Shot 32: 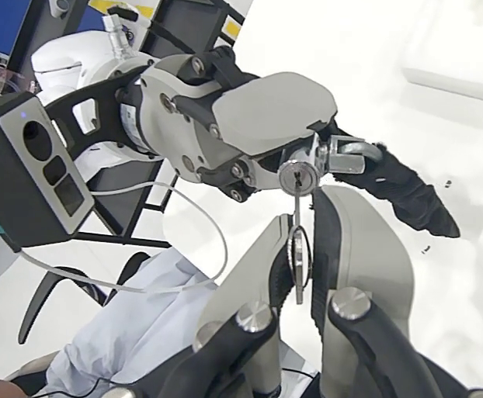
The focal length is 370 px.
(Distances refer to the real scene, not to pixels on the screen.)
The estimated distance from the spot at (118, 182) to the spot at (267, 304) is 51 inches.
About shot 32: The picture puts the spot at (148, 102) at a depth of 10 inches.
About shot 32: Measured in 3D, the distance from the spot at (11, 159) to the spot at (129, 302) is 30 inches.
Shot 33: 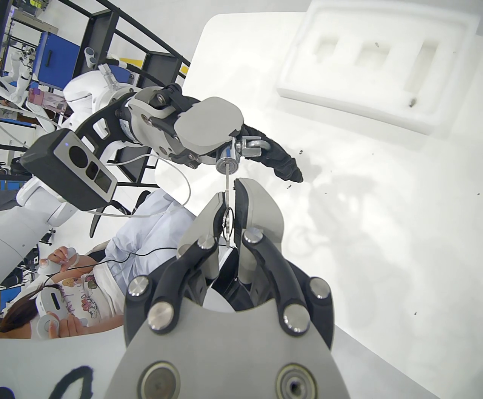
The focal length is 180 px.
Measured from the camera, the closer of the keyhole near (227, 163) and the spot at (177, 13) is the keyhole near (227, 163).
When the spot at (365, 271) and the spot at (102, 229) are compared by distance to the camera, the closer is the spot at (365, 271).
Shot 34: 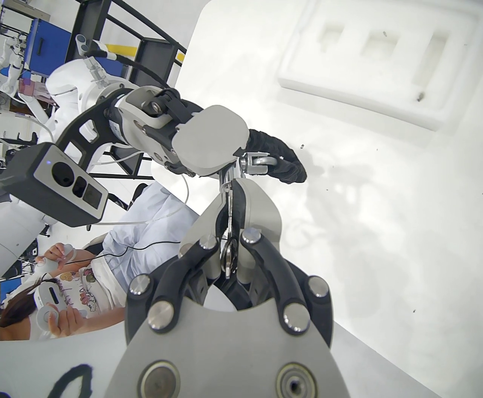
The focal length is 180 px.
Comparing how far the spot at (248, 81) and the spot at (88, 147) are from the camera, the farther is the spot at (248, 81).
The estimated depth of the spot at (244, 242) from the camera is 3 inches.
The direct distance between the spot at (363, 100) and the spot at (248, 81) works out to 11 inches.
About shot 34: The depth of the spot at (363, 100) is 12 inches.
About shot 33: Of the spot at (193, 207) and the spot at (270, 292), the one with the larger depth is the spot at (193, 207).
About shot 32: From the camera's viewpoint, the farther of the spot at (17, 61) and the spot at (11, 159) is the spot at (17, 61).
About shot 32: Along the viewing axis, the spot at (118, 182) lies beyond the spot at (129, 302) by 18 inches.
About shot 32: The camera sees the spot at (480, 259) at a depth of 14 inches.
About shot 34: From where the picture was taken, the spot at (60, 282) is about 25 inches away.
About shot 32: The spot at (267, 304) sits 3 inches from the camera.
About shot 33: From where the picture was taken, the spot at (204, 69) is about 22 inches away.
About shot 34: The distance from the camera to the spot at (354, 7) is 12 inches.
